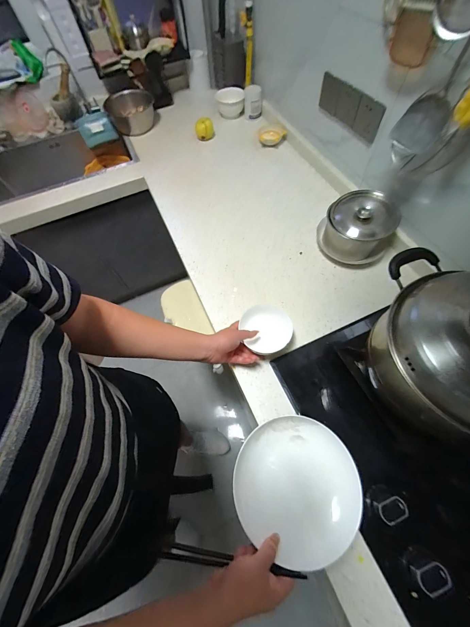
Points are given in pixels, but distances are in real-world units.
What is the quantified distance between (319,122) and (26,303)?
98.1cm

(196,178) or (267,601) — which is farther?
(196,178)

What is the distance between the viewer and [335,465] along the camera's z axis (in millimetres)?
440

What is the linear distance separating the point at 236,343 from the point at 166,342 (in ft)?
0.507

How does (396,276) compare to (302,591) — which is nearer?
(396,276)

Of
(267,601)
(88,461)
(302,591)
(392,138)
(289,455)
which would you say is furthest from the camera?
(302,591)

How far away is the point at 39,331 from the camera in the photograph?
254 mm

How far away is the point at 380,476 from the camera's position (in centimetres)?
50.3

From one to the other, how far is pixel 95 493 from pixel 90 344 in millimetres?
209

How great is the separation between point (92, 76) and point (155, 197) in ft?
2.129

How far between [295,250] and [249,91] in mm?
741

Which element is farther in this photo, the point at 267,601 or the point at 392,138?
the point at 392,138

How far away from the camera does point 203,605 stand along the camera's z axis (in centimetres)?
31.5

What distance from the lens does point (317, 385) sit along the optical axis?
59.6 centimetres

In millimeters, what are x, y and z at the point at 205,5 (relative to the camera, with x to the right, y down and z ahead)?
(-105, -1114, 929)

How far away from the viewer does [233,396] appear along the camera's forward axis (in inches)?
52.29

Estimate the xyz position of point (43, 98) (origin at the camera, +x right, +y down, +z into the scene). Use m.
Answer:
(-0.778, -0.872, 1.038)

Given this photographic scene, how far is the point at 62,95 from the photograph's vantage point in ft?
3.417

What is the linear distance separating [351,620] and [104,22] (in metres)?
1.830

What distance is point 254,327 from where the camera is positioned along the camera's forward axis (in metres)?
0.637

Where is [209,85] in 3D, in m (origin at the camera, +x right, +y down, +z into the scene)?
(-0.118, -1.049, 1.180)

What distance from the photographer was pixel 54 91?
40.72 inches

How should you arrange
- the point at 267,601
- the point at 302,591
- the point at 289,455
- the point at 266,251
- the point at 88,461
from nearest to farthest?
the point at 88,461
the point at 267,601
the point at 289,455
the point at 266,251
the point at 302,591
